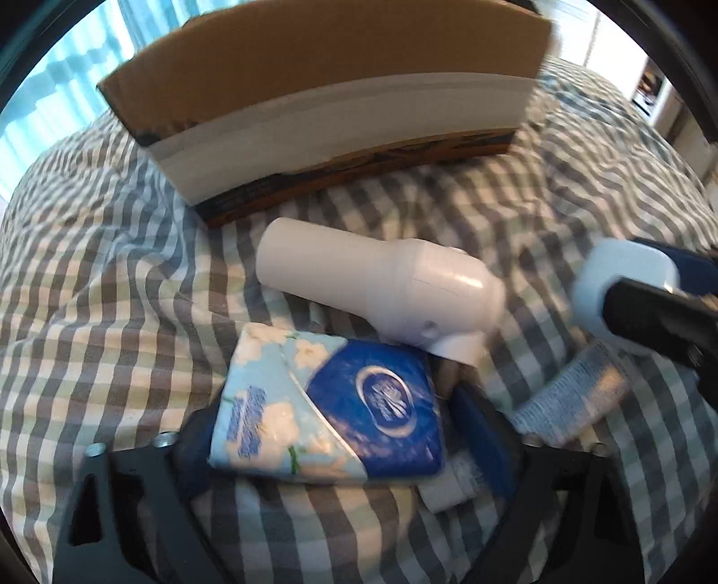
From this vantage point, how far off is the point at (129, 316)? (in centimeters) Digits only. 10.0
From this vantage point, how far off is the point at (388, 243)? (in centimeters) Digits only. 10.8
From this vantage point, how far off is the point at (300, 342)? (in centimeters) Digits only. 9.1
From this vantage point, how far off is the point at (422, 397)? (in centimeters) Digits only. 9.0
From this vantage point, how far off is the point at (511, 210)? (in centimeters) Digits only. 12.6
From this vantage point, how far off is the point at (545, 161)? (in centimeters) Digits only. 14.4
